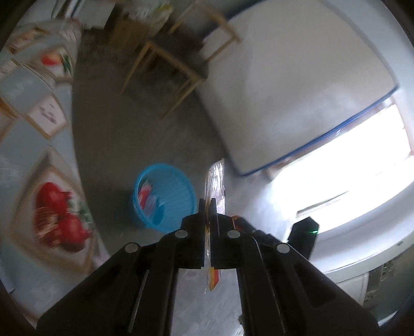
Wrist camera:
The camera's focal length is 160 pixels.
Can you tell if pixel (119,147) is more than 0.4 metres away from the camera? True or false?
true
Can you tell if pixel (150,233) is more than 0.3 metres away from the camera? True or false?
true
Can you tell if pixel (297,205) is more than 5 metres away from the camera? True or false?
false
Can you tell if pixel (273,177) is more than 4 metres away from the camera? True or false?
false
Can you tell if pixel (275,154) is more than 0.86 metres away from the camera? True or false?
true
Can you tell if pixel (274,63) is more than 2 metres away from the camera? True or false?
false
